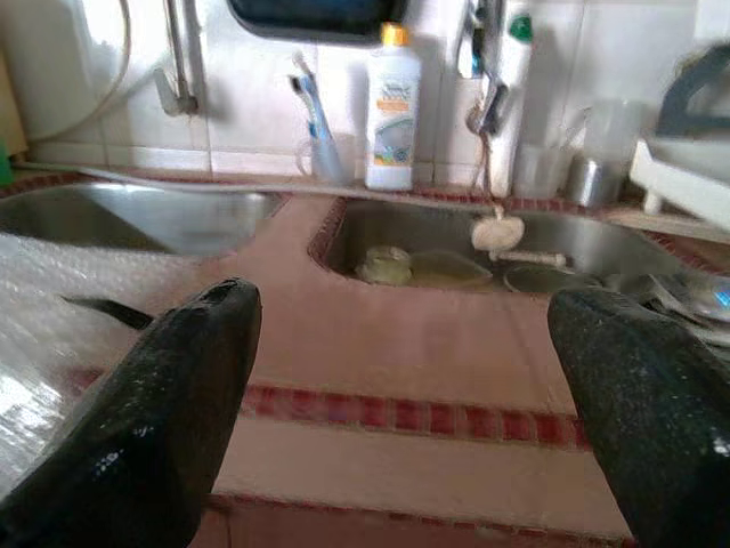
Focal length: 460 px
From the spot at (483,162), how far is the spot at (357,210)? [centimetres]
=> 20.0 centimetres
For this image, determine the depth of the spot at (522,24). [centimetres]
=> 58.9 centimetres
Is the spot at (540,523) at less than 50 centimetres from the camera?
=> yes
